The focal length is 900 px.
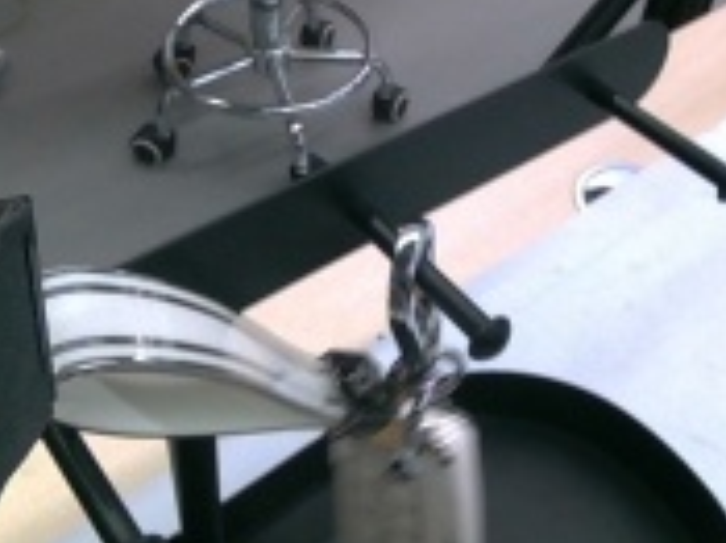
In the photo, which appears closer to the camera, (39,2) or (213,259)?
(213,259)

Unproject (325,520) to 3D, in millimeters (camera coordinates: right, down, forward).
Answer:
(-13, 86, 326)

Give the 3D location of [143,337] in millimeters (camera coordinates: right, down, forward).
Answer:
(-34, 10, 140)

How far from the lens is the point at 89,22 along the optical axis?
61.80 inches

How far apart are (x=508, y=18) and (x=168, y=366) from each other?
1.572 meters

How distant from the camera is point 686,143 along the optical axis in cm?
18.6

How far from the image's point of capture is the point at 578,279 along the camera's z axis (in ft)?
1.325

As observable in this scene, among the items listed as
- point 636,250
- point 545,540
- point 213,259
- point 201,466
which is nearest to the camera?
point 213,259

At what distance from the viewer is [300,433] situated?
358 millimetres

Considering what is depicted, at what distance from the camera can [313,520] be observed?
0.325 metres

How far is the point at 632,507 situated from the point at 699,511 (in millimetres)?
26

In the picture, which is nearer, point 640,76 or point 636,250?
point 640,76

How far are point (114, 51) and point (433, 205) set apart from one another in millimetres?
1441

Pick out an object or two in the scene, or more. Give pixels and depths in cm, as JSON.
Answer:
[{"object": "silver key fob", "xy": [408, 507], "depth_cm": 22.8}]

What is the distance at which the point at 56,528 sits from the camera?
33.6cm

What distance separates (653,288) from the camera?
0.402 meters

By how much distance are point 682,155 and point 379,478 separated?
10.7 centimetres

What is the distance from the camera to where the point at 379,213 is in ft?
0.572
